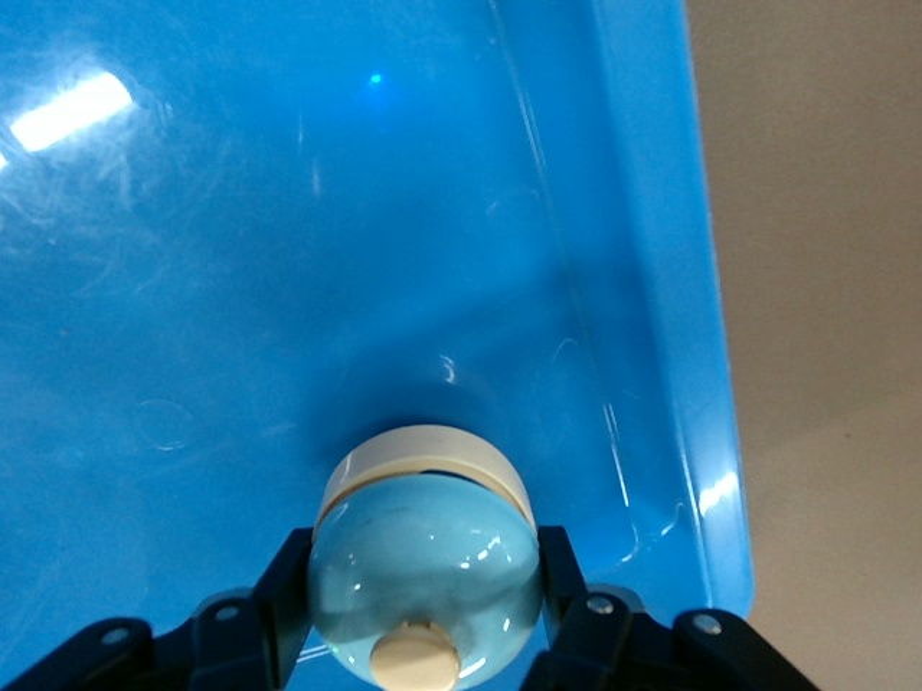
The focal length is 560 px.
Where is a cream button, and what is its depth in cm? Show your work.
Position in the image: (417, 660)
Edges: (370, 657), (458, 657)
Size in the image = 458 − 370 = 88 px
Real size ≈ 1.8 cm
Depth = focal length × real size ÷ size in the image = 560 × 1.8 ÷ 88 = 11.5 cm
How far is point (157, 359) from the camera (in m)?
0.140
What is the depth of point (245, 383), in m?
0.145
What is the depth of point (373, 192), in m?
0.124
